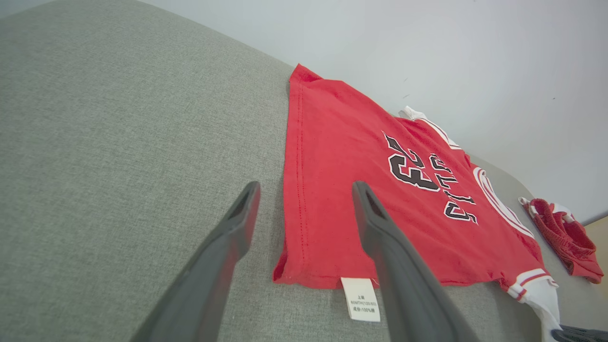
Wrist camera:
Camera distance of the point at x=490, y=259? 26.7cm.
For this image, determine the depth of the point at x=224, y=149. 20.2cm.
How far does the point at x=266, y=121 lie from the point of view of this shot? 24.7cm.
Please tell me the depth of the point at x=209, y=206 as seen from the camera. 16.8cm.
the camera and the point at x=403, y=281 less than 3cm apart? No.
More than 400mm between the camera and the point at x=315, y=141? No.
